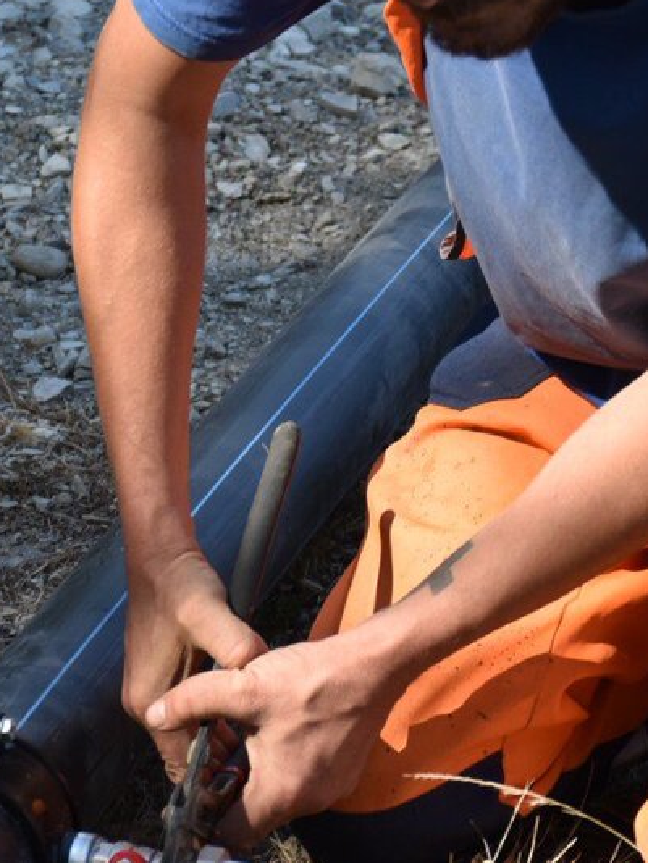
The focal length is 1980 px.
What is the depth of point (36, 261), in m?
3.484
